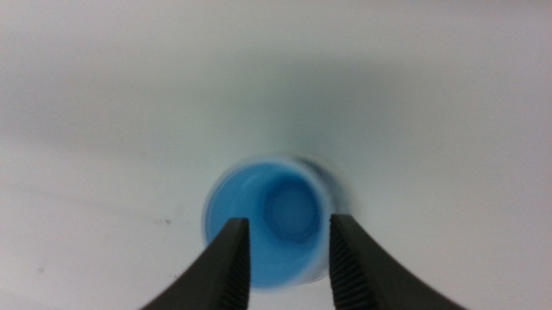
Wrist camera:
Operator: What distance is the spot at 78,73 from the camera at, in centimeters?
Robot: 31.1 cm.
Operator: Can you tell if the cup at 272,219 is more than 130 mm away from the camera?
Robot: Yes.
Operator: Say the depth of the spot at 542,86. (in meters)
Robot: 0.237 m.
